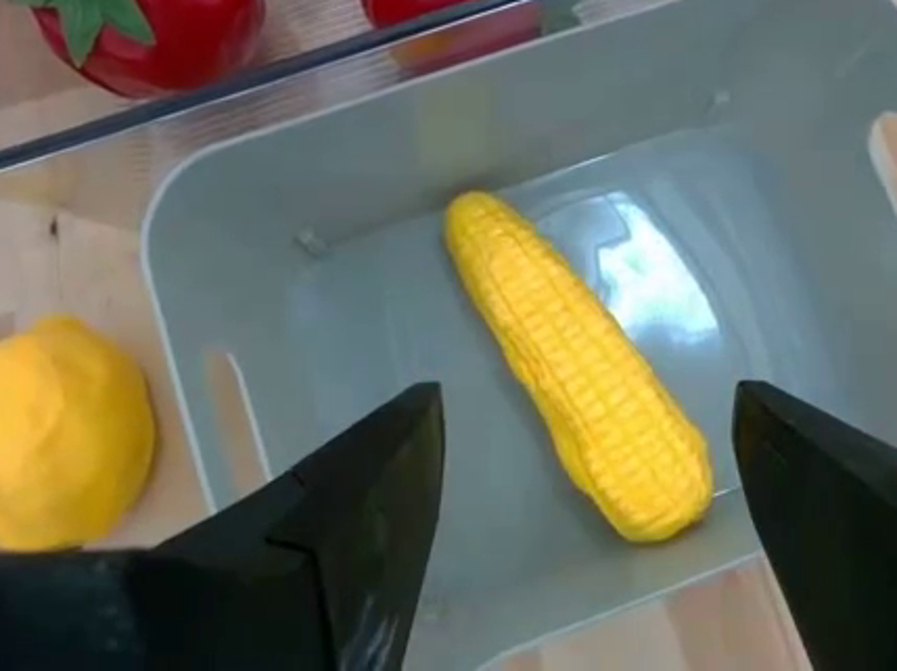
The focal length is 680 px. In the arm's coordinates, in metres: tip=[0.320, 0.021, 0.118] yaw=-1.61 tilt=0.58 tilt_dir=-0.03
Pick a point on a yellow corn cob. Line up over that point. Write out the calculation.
Yellow corn cob: at (632, 452)
Going straight down, the gripper lands at: (563, 433)
Gap right in the image: about 0.018 m
Gap up in the image: about -0.005 m
Image right, in the arm's axes = (cos(yaw), sin(yaw)) = (cos(-1.61), sin(-1.61)) = (-0.039, -0.999)
Image up, in the arm's axes = (-sin(yaw), cos(yaw)) = (0.999, -0.039)
Move = gap right * image right + gap up * image up = 0.018 * (-0.039, -0.999) + (-0.005) * (0.999, -0.039) = (-0.006, -0.018) m
New position = tip + move = (0.320, 0.021) + (-0.006, -0.018) = (0.314, 0.003) m
Length of the move = sqrt((-0.006)^2 + (-0.018)^2) = 0.019 m
Already lined up (within 0.02 m)? 0.019 < 0.02, so yes
